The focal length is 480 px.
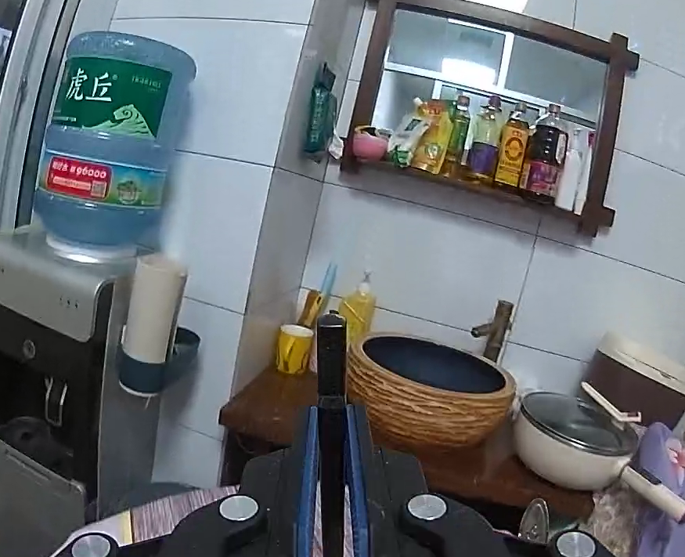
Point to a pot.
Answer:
[573,448]

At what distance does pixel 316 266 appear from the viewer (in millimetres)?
1297

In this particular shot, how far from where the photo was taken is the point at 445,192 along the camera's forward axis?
121.7cm

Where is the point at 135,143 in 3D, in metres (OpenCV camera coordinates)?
(-0.345, -0.228, 0.731)

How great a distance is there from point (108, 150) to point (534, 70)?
1053mm

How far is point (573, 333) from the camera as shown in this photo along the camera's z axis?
1.193 meters

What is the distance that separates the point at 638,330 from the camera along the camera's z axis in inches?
45.60

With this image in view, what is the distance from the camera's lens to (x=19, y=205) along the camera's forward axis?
839 millimetres

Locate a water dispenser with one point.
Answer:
(56,362)

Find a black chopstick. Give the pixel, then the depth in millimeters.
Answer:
(332, 362), 122 millimeters

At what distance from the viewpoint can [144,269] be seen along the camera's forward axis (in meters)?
0.724

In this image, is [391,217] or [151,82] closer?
[151,82]

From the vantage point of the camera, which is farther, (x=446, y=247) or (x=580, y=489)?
(x=446, y=247)

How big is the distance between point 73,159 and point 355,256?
0.769 m

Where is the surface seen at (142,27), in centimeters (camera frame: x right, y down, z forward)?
(-44.2, -56.4, 89.9)

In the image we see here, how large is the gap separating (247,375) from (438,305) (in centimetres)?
53.0

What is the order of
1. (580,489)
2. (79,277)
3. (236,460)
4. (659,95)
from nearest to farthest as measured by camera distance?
(79,277)
(580,489)
(236,460)
(659,95)

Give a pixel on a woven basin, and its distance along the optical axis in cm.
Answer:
[432,393], 85.0 cm

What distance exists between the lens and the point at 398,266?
1259 mm

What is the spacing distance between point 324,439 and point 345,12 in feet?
3.788

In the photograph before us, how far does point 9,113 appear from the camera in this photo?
748mm
